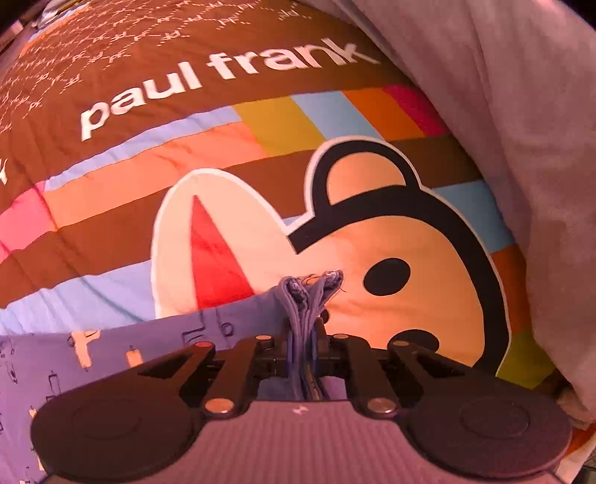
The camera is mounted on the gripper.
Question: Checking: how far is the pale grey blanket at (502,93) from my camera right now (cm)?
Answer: 13.7 centimetres

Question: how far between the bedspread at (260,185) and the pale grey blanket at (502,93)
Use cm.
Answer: 22.0 centimetres

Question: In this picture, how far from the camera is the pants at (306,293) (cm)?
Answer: 14.6 centimetres

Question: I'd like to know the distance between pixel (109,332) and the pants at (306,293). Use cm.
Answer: 17.9 centimetres

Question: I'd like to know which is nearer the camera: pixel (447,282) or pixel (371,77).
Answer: pixel (447,282)

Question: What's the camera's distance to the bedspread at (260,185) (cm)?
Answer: 23.8 centimetres

